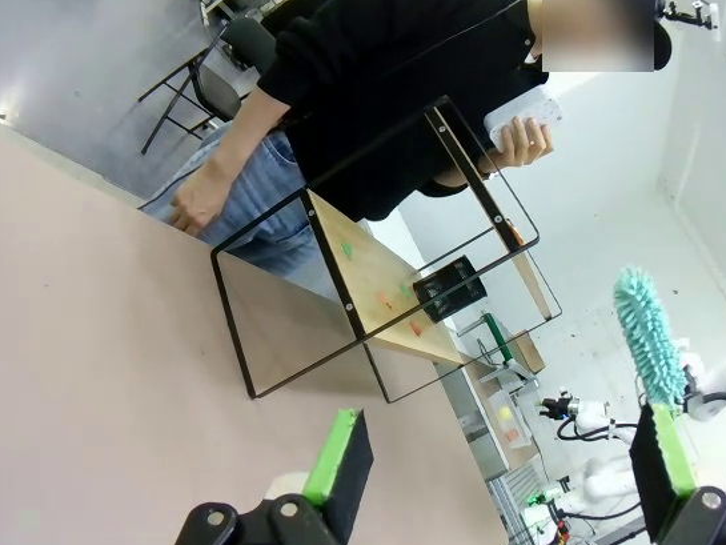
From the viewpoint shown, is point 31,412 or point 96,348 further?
point 96,348

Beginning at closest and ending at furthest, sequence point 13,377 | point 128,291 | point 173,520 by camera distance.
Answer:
point 13,377 < point 173,520 < point 128,291

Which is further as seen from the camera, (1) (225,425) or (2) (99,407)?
(1) (225,425)

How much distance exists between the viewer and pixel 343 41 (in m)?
0.691

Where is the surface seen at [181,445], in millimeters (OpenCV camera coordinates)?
(-202, 190, 485)

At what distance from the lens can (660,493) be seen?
0.093m

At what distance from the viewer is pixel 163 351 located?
55.3cm

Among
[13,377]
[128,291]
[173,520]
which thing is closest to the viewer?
[13,377]

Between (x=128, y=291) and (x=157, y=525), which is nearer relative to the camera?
(x=157, y=525)

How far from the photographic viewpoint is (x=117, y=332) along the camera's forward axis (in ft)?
1.599

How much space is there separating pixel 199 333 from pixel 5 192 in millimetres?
339

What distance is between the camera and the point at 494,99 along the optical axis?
762mm

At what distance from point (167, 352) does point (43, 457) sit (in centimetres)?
26.2

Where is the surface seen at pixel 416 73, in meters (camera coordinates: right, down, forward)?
(0.084, -0.320, 0.730)

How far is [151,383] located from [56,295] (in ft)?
0.481

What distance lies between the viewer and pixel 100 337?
454mm

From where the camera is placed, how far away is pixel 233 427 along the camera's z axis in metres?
0.605

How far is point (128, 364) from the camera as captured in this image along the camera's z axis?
475 mm

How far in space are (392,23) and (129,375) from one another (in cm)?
61.6

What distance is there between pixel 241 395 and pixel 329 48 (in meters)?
0.538

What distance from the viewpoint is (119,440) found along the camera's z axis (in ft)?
1.311

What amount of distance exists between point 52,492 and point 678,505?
0.395m

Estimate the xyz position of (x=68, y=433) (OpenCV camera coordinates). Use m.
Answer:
(-0.253, 0.136, 0.344)
